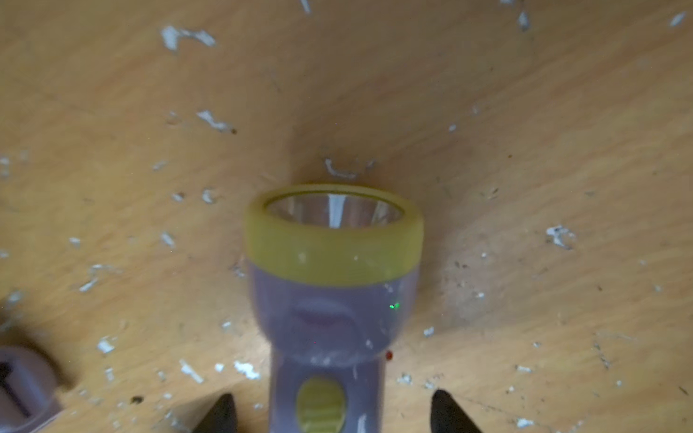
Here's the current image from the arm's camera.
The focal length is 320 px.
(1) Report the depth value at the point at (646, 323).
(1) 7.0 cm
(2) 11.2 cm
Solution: (2) 11.2 cm
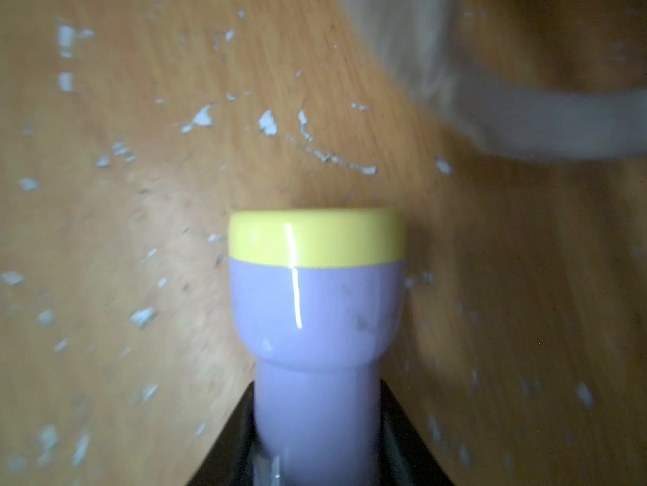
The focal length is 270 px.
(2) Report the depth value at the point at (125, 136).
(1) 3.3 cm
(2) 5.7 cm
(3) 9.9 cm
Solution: (3) 9.9 cm
